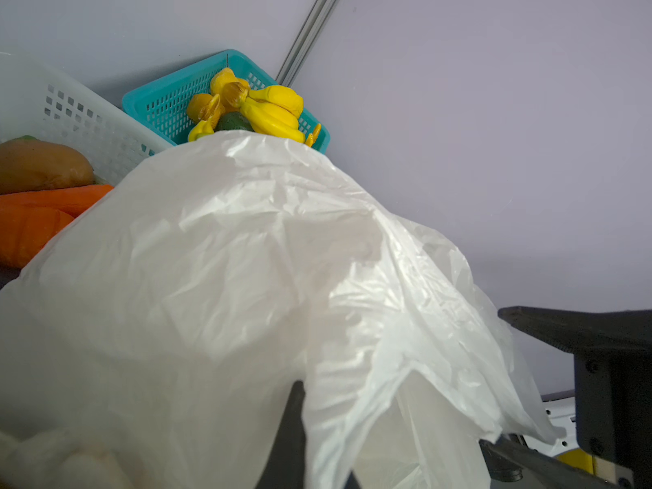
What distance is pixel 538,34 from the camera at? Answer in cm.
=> roughly 48.2 centimeters
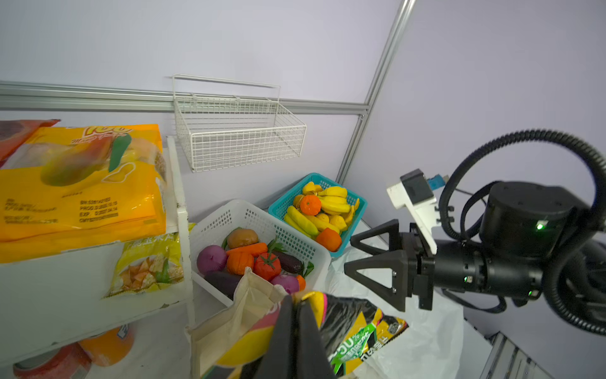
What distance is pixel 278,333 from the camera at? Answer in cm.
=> roughly 7.1 centimeters
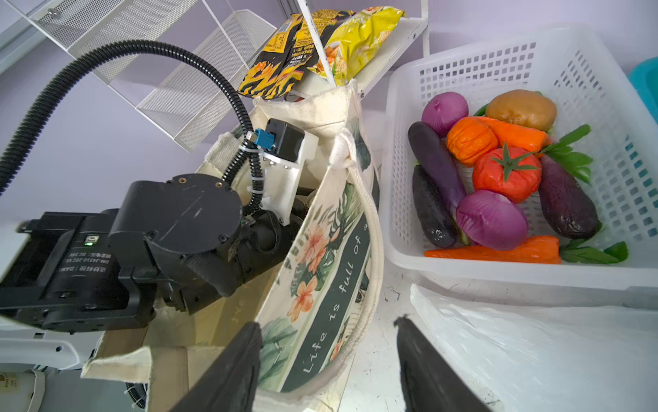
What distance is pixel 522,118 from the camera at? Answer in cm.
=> roughly 33.9 centimeters
